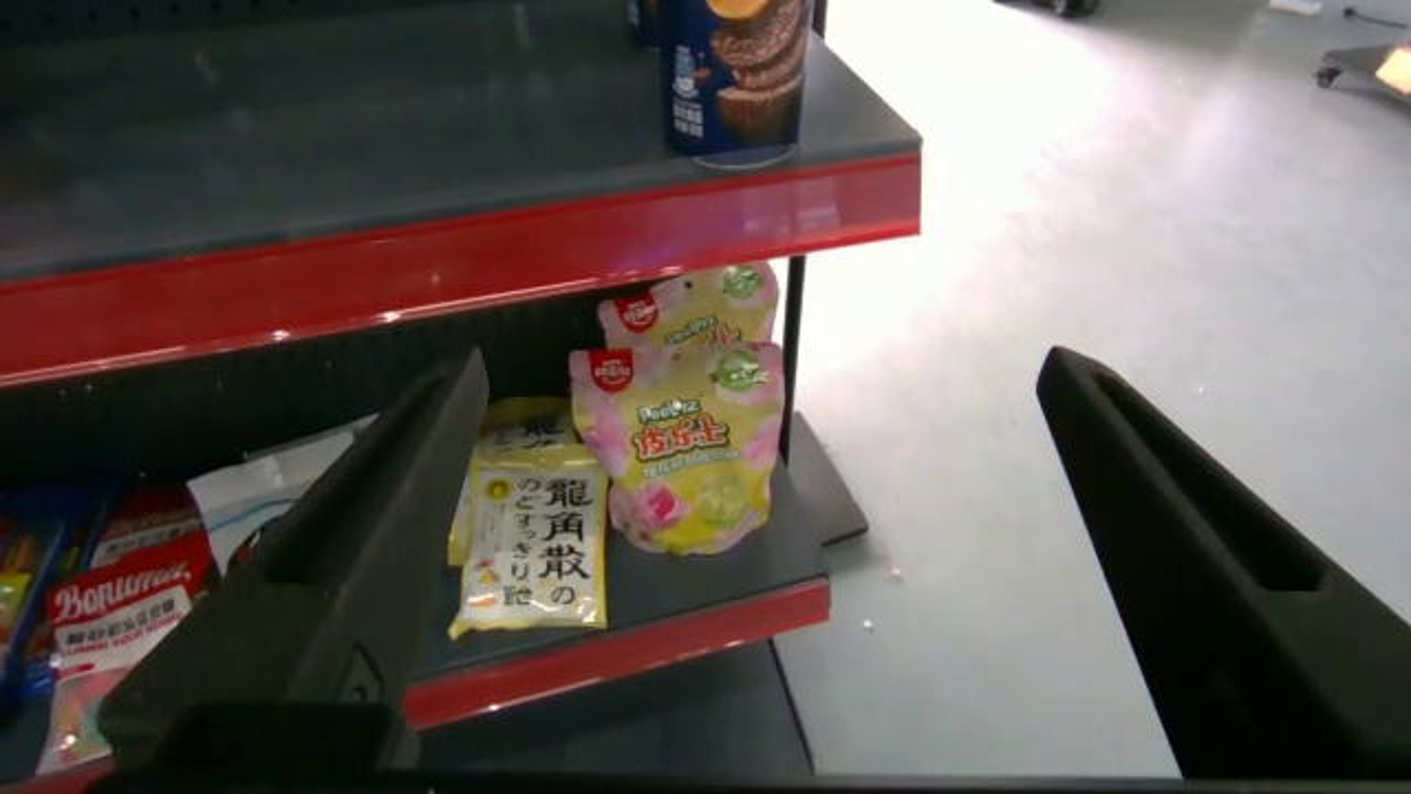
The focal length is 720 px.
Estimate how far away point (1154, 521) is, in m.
0.091
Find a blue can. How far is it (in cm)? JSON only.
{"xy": [733, 40], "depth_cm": 29.5}
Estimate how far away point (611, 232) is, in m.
0.327
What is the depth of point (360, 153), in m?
0.350
